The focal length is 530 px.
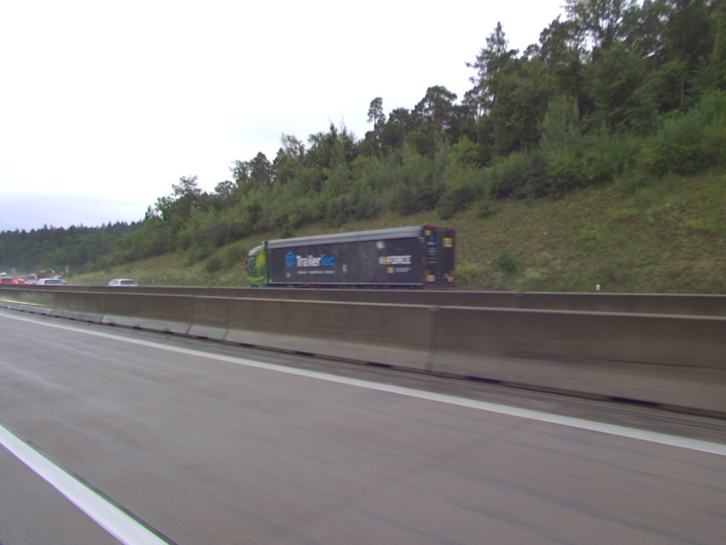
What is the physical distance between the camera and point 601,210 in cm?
3436

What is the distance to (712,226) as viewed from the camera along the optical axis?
89.9ft

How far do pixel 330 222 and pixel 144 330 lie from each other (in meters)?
43.3

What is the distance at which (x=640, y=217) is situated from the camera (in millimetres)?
31722

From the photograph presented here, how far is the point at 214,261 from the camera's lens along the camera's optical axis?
6441 centimetres

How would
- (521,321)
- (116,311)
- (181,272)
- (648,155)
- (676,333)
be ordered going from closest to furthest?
1. (676,333)
2. (521,321)
3. (116,311)
4. (648,155)
5. (181,272)

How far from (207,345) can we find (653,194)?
99.8 ft

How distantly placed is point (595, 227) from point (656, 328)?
98.1 feet

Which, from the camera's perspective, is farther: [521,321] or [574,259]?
[574,259]

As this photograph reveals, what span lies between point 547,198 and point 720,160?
11.4 metres

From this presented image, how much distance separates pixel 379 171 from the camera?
7472 centimetres

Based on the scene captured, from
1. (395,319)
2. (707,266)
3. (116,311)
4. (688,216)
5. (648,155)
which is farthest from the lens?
(648,155)

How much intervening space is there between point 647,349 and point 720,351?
0.72 m

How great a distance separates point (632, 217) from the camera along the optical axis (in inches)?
1259

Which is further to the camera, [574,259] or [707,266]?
[574,259]

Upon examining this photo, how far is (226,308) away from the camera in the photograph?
12.5 m

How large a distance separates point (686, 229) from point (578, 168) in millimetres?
10998

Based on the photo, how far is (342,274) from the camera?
30034 mm

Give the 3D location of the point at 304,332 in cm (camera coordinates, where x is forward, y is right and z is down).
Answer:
(1025, -111, 112)

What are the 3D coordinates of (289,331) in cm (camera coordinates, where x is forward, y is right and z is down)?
(1067, -146, 116)

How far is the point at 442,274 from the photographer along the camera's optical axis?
24734 millimetres

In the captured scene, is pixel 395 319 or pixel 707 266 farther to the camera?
pixel 707 266

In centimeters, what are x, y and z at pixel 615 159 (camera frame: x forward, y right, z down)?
(3748, 1849, -806)
